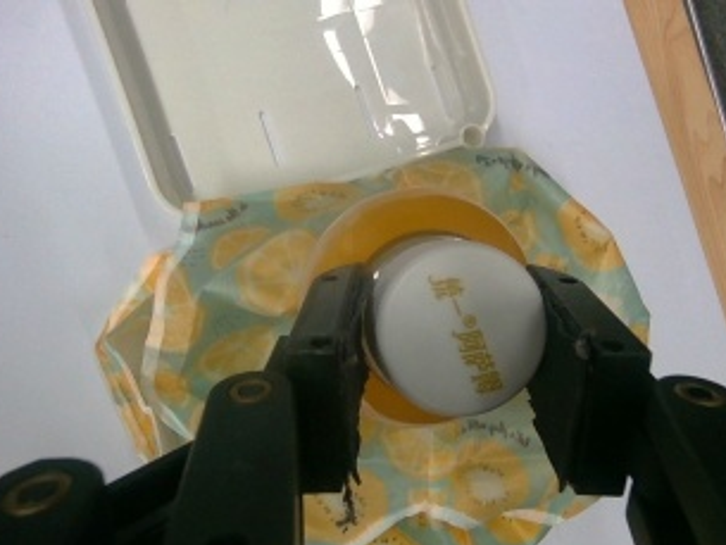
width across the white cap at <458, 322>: 31 millimetres
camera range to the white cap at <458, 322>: 91 millimetres
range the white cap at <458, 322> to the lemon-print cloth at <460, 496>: 205 millimetres
